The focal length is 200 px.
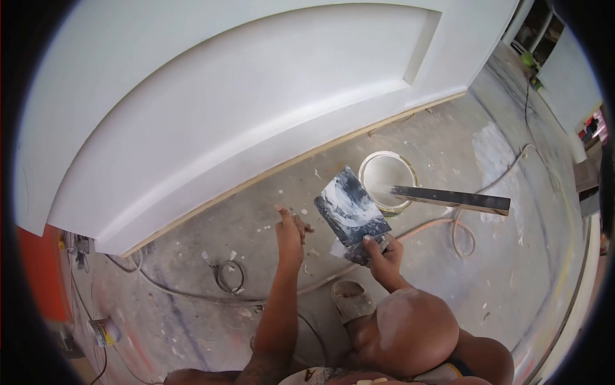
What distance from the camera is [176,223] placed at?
55.0 cm

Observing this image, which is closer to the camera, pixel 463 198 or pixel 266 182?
pixel 463 198

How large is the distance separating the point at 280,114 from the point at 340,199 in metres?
0.270

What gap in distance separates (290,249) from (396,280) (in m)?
0.235

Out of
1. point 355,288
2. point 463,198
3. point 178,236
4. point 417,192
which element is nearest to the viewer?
point 463,198

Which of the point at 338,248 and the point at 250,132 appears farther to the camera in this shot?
the point at 250,132

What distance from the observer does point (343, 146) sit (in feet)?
2.443

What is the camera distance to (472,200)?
308 mm

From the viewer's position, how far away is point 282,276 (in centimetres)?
38.3

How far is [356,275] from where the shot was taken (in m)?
0.574

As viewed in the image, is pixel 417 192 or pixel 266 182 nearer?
pixel 417 192

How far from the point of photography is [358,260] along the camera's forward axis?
38.8 cm

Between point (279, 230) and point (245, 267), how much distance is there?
0.933 feet

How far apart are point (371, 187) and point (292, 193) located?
0.886 feet

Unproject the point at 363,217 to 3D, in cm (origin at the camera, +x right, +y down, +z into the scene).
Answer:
(9.2, 5.3, 37.2)

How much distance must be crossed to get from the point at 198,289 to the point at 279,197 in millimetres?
467

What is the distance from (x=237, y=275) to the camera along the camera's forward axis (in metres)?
0.581

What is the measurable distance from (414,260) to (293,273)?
447 millimetres

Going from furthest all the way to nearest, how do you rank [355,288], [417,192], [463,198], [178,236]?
[178,236] → [355,288] → [417,192] → [463,198]

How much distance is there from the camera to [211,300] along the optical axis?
0.538 m

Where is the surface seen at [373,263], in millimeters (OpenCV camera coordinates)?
(112, 144, 353)

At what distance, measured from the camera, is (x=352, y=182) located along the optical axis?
1.214 ft

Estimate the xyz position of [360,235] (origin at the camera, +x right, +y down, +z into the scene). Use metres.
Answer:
(0.089, 0.092, 0.379)
